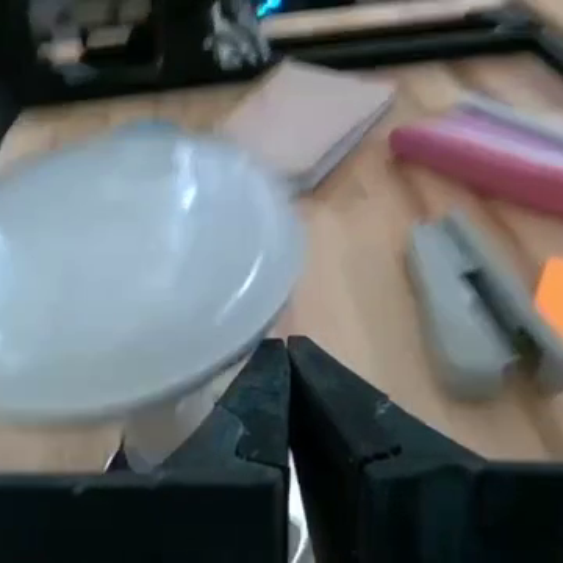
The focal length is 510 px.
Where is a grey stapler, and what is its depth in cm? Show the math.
Pixel: (490, 335)
Edge pixels: (427, 339), (524, 291)
Apparent span = sqrt((524 - 427)^2 + (339 - 291)^2) = 108 px
Real span ≈ 5.5 cm
Distance from the camera = focal length * real span / apparent span = 510 * 5.5 / 108 = 26.0 cm
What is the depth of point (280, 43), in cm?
56.1
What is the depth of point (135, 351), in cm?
11.9
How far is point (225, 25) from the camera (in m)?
0.521
